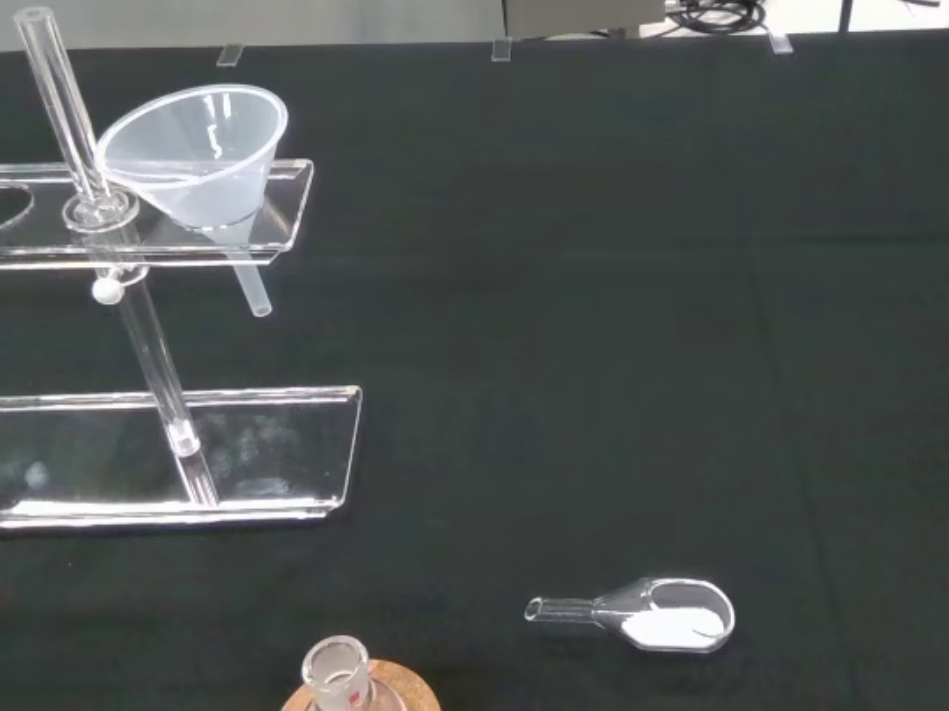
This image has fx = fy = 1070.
A gripper closing on the funnel @ (196,155) needs an opening of about 7.6 cm.
